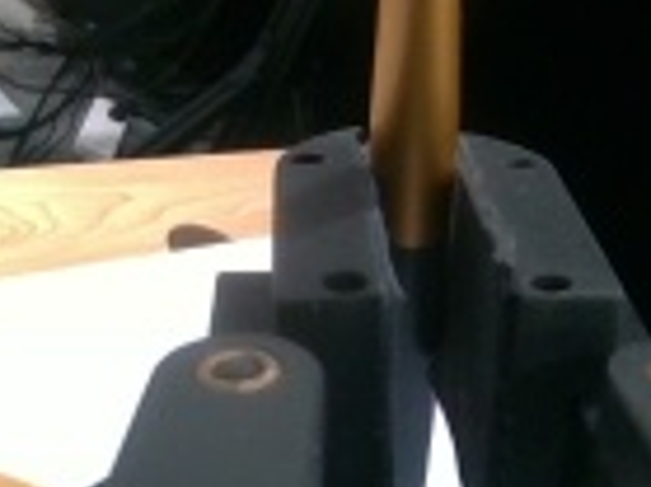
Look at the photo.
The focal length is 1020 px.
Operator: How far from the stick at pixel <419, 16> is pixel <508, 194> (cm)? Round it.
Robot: Approximately 2cm
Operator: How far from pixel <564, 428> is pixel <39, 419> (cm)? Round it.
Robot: Approximately 32cm
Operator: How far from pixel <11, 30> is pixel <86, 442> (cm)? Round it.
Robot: Approximately 203cm
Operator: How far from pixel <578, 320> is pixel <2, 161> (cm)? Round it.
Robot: Approximately 181cm
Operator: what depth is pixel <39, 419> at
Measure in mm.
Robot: Approximately 373mm
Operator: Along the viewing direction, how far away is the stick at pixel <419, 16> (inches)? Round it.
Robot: Approximately 4in
